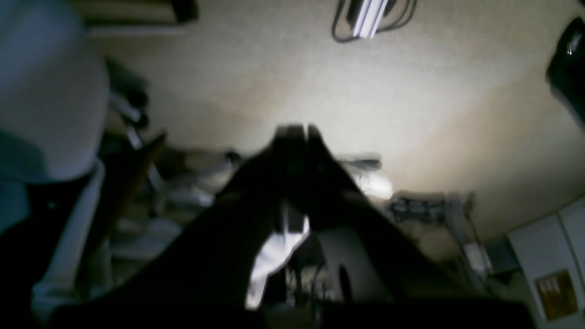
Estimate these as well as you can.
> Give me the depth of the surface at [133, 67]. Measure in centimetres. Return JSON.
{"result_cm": 82.6}
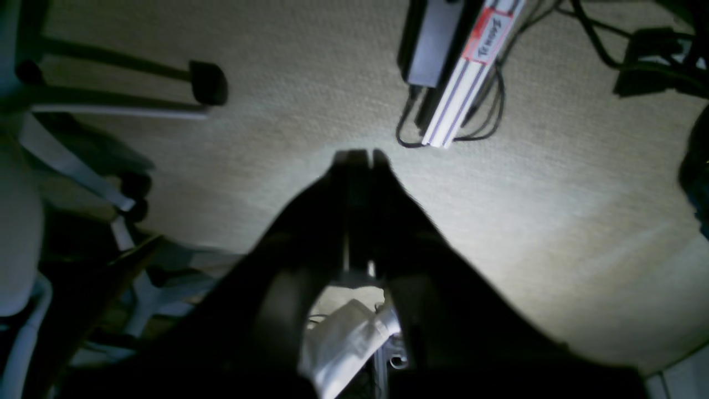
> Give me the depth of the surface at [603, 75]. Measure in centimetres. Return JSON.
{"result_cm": 61.6}
